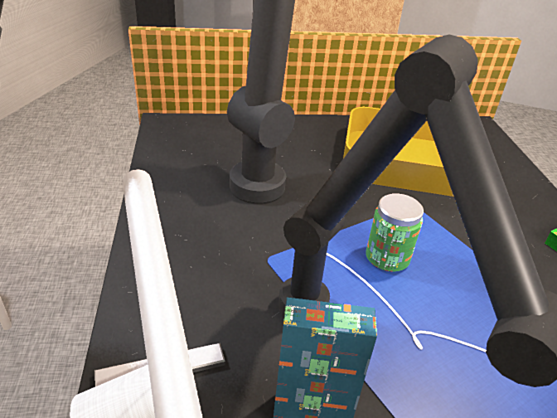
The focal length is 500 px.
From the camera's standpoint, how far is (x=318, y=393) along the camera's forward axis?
1.823 feet

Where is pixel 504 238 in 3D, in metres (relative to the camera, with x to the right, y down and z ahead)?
(0.186, 0.024, 0.413)

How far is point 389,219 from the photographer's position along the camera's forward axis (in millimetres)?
755

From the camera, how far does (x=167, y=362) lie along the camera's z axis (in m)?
0.30

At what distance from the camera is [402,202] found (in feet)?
2.56

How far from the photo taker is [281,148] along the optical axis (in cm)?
110.4

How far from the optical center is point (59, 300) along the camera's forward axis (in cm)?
182.7

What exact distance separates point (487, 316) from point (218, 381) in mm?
410

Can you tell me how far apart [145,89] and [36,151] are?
172.3 centimetres

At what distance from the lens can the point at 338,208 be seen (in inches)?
22.97

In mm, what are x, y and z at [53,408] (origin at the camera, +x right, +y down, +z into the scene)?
(-673, 596, 1500)

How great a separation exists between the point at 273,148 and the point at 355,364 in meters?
0.48

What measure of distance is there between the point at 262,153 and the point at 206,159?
194mm

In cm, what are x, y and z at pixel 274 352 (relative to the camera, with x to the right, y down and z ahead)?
(-0.5, 19.4, 67.8)

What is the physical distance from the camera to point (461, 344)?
2.321ft

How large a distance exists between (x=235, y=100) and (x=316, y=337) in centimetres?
50.0

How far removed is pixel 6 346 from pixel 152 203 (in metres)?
1.54

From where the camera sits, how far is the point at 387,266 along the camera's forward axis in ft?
2.63
